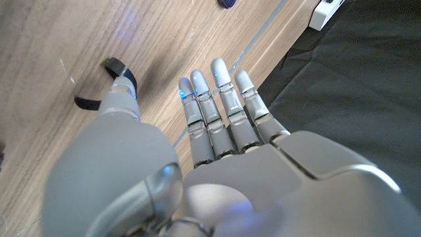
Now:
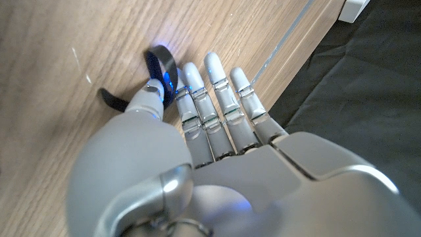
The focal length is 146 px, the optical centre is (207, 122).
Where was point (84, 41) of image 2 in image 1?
[69, 54]
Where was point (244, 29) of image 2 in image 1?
[207, 39]
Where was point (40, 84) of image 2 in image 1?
[36, 84]
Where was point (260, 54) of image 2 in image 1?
[227, 58]
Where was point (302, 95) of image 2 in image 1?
[274, 93]
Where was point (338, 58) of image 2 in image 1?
[306, 61]
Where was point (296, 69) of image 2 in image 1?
[269, 69]
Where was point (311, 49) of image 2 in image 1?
[283, 51]
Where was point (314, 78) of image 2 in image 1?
[285, 78]
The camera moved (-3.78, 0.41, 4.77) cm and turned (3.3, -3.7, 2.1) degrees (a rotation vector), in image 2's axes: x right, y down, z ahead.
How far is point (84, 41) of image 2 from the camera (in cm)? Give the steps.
In image 1: (69, 54)
Lens distortion: small, but non-square pixels can throw off triangulation
Depth by eye: about 9.2 cm
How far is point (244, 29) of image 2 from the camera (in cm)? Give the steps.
In image 1: (207, 39)
Lens distortion: small, but non-square pixels can throw off triangulation
Depth by eye: about 19.4 cm
